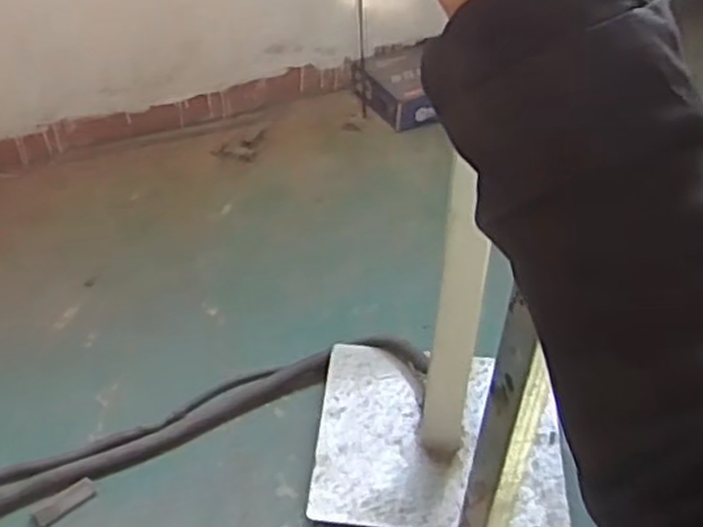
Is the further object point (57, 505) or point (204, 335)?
point (204, 335)

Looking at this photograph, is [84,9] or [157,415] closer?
[157,415]

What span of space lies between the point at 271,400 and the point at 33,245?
0.76 metres

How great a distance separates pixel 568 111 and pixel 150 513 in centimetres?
110.2

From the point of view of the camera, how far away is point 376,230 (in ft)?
5.61

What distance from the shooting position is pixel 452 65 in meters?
0.32

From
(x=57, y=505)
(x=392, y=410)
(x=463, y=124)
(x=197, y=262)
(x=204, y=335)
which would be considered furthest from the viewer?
(x=197, y=262)

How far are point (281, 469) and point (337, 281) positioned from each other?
459 millimetres

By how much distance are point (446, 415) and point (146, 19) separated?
1.31 meters

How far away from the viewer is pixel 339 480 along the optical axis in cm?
120.9

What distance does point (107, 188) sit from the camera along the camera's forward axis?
1.91 m

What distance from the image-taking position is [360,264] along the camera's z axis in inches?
64.69

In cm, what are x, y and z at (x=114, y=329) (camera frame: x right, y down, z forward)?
(-47.3, 13.2, 152.6)

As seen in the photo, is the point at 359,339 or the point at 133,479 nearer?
the point at 133,479

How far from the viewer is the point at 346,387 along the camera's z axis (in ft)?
4.46

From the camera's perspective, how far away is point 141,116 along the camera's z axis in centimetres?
203.6

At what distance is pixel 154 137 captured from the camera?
81.07 inches

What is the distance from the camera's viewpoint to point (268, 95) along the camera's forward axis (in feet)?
6.78

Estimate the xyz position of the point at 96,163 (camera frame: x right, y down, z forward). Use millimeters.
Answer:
(-662, -259, 1986)

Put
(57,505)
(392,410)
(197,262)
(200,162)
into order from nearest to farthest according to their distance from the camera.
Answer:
(57,505)
(392,410)
(197,262)
(200,162)

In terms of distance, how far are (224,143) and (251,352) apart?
719 millimetres

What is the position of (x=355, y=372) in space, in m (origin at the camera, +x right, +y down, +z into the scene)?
(0.006, 0.194, 1.380)

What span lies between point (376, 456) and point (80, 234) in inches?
37.09
